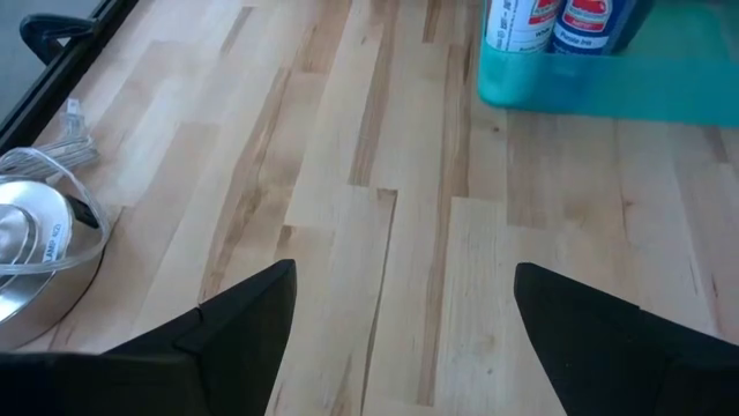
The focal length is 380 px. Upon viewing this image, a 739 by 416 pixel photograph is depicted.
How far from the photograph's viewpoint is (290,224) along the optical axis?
0.30 metres

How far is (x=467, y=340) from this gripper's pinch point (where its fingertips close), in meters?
0.17

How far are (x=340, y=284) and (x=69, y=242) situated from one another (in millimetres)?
199

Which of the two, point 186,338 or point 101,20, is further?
point 101,20

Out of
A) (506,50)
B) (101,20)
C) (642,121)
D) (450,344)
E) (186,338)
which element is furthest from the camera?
(101,20)

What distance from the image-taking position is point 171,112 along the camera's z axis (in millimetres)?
368

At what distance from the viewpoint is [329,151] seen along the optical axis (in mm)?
332

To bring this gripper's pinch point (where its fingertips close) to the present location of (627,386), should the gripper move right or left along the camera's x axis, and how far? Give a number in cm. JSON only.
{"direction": "right", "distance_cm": 3.6}

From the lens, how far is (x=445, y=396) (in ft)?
0.77

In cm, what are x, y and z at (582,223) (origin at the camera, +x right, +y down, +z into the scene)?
(16.1, 0.9, 28.5)

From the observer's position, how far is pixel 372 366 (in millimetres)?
247

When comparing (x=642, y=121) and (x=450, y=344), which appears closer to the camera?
(x=450, y=344)

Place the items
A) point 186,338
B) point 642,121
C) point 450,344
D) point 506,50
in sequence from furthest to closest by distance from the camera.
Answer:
point 642,121 → point 506,50 → point 450,344 → point 186,338

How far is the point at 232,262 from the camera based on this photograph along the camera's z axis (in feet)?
0.94

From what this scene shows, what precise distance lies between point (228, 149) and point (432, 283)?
0.22 m

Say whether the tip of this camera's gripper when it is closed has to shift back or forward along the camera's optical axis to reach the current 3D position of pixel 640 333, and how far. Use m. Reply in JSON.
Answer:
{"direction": "back", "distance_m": 0.045}

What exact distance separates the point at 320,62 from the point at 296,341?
0.28 meters

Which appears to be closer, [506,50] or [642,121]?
[506,50]

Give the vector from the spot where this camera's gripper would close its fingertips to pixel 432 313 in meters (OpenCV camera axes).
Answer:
(0.031, 0.052, 0.151)

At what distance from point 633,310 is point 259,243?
26.2cm

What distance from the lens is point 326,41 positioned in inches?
15.84

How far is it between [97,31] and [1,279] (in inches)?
11.74

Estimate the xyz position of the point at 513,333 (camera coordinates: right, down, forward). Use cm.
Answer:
(9.5, 8.2, 25.1)

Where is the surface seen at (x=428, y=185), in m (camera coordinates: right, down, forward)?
(0.046, -0.022, 0.310)

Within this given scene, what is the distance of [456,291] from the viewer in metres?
0.27

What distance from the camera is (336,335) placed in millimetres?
258

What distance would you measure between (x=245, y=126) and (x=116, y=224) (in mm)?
138
